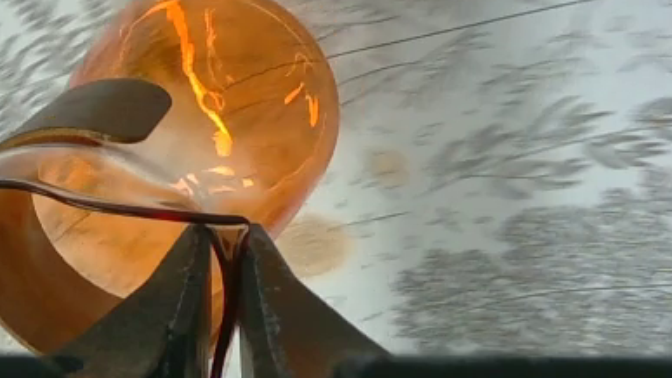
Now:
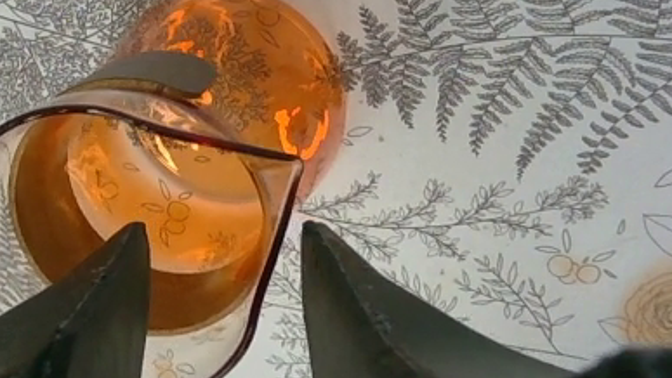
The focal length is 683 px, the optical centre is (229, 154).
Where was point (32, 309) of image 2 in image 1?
on the gripper
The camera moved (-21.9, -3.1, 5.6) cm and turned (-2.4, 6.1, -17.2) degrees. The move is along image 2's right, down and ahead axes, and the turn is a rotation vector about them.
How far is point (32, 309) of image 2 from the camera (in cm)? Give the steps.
Same point in image 1: it moves with the camera, so can't triangulate
Estimated depth ≈ 9.6 cm
